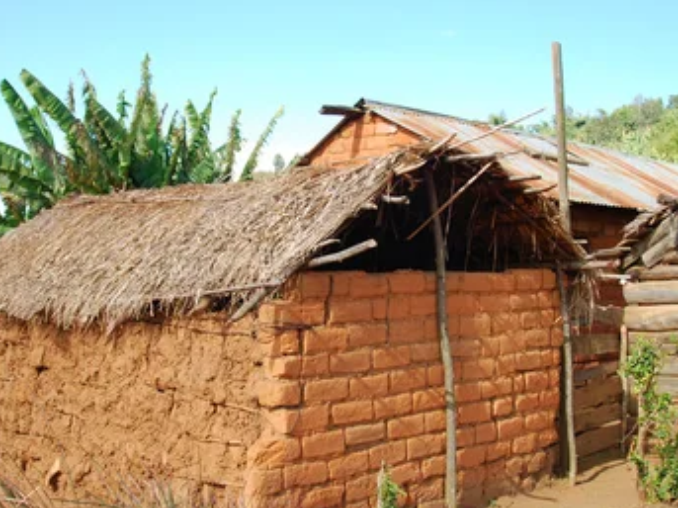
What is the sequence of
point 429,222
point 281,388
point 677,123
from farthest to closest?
point 677,123 → point 429,222 → point 281,388

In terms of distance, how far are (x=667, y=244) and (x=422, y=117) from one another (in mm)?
4279

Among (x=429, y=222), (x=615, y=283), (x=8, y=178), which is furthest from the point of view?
(x=8, y=178)

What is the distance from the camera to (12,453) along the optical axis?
7.75m

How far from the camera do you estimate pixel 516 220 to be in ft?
24.0

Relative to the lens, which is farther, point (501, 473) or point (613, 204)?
point (613, 204)

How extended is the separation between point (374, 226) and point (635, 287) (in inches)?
121

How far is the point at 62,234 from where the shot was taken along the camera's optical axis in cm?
798

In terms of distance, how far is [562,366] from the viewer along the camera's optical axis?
24.7 ft

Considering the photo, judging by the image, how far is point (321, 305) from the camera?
5547 millimetres

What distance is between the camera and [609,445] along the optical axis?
27.3 feet

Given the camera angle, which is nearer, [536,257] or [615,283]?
[536,257]

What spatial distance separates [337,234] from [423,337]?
1.06m

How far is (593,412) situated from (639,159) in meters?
8.44

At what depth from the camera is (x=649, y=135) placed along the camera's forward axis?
111ft

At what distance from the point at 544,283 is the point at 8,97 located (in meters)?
7.72

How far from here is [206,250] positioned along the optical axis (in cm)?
597

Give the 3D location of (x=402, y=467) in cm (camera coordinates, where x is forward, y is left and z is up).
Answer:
(602, -42, -144)

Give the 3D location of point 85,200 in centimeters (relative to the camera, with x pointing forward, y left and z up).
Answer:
(880, 250, 53)

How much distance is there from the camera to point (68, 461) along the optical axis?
706 cm

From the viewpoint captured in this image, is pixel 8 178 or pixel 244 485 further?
pixel 8 178

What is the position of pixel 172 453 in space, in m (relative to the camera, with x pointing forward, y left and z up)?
(6.03, 1.12, -1.35)

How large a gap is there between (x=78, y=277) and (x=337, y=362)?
94.0 inches
